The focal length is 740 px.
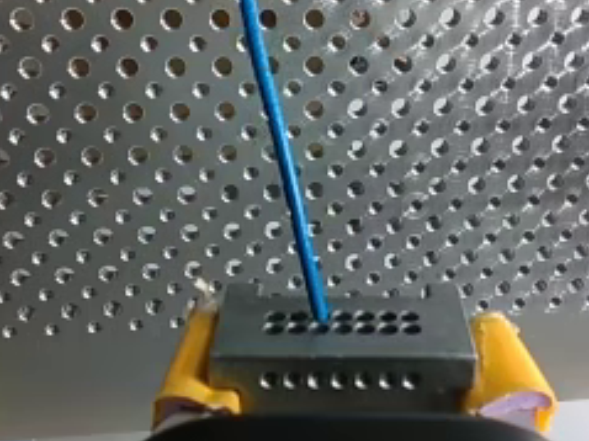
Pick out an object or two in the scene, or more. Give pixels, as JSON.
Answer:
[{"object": "connector", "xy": [341, 336]}]

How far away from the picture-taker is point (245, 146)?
344 millimetres

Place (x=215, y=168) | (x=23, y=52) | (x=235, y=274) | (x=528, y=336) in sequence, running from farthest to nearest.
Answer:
(x=528, y=336)
(x=235, y=274)
(x=215, y=168)
(x=23, y=52)

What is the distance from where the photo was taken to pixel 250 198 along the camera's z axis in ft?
1.165

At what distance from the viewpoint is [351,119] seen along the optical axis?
0.342m

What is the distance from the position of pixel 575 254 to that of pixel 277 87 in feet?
0.596

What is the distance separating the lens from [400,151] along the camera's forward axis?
0.353m

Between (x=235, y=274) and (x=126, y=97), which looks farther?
(x=235, y=274)

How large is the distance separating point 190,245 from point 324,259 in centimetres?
6.6

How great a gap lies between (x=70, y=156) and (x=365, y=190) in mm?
137

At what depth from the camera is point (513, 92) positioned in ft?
1.120

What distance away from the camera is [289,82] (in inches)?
13.16

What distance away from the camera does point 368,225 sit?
0.365 meters

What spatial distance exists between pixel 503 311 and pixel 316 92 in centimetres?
16.0

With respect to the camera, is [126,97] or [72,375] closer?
[126,97]

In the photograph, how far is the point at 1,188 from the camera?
34.5cm

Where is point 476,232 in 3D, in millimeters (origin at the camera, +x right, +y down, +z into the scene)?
(93, 6, 372)

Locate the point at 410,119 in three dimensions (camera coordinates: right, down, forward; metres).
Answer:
(0.054, -0.047, 0.344)
